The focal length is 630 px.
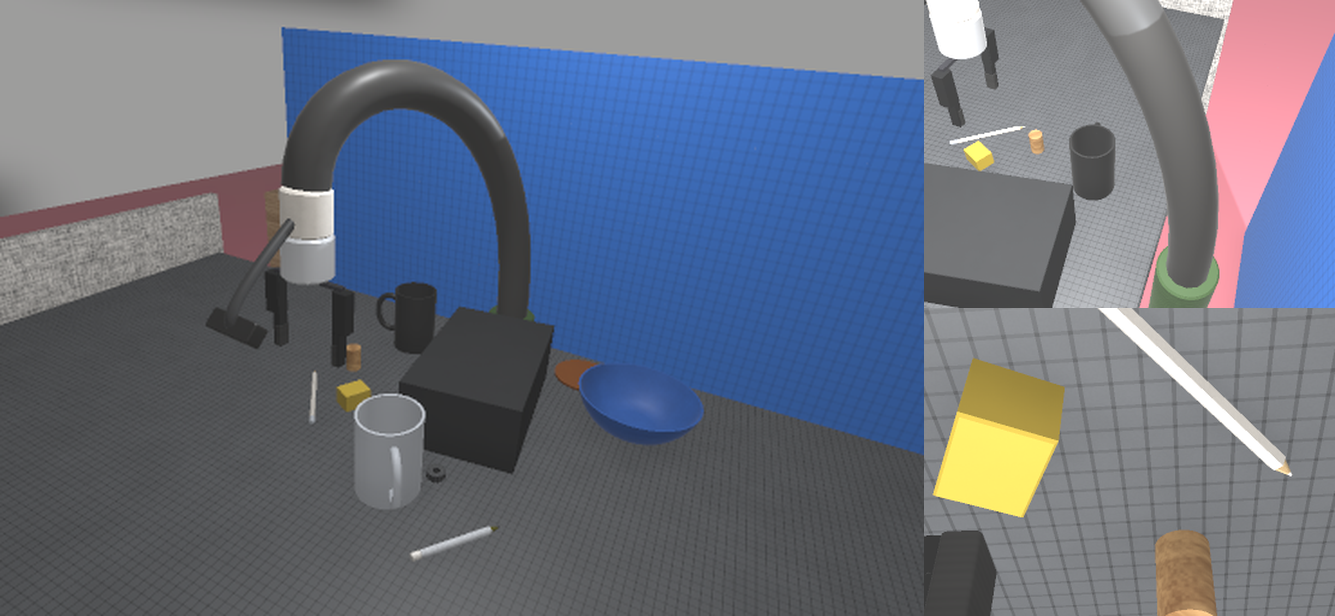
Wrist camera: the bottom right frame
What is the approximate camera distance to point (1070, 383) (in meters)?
0.204

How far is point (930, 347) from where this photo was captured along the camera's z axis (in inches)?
7.65

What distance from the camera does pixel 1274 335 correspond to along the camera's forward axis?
0.191 meters

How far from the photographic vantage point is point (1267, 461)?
220 millimetres

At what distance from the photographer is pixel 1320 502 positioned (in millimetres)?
247
